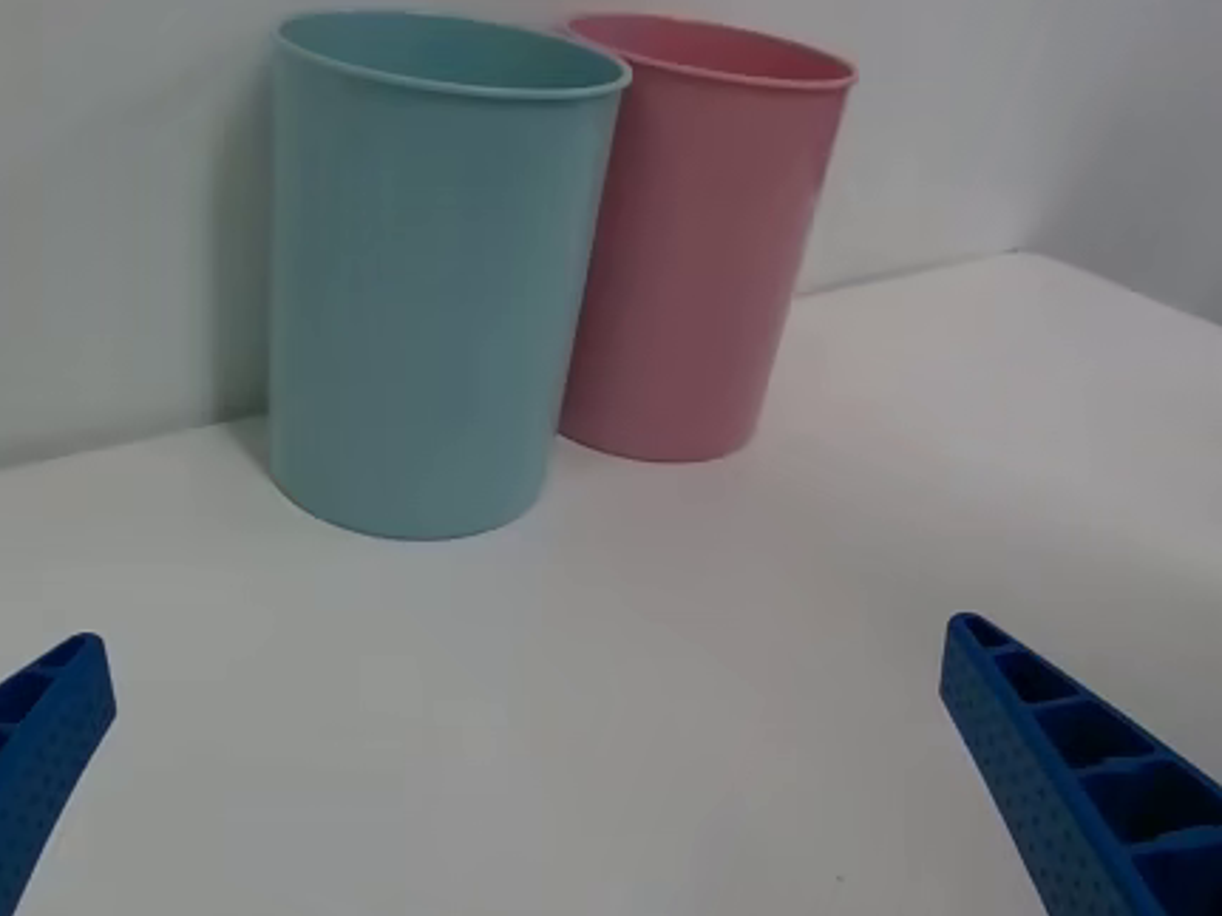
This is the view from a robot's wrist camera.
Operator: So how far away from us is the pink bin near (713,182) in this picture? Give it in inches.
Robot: Looks like 22.3 in.
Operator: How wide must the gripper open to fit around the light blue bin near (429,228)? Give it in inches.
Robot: Best guess: 5.7 in.
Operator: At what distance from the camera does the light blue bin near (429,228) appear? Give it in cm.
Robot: It's roughly 47.2 cm from the lens.
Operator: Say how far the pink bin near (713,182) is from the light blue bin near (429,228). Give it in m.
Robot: The distance is about 0.168 m.
